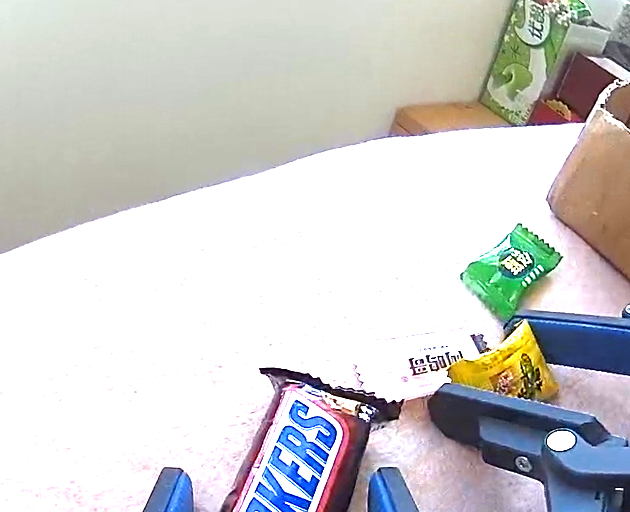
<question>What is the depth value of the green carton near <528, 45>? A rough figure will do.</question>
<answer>80 cm.</answer>
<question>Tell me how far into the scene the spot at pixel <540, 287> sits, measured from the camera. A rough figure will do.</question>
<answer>19 cm.</answer>
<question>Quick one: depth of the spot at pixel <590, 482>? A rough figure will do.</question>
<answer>8 cm.</answer>
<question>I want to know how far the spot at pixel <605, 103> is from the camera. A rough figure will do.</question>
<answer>19 cm.</answer>
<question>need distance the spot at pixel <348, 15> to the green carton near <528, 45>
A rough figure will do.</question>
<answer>37 cm.</answer>
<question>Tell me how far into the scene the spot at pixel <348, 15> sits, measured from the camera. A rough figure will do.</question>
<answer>64 cm.</answer>
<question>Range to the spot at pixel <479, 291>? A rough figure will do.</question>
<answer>18 cm.</answer>
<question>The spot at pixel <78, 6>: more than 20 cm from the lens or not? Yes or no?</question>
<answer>Yes.</answer>
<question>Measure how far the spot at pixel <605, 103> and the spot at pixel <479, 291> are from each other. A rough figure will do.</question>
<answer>11 cm.</answer>
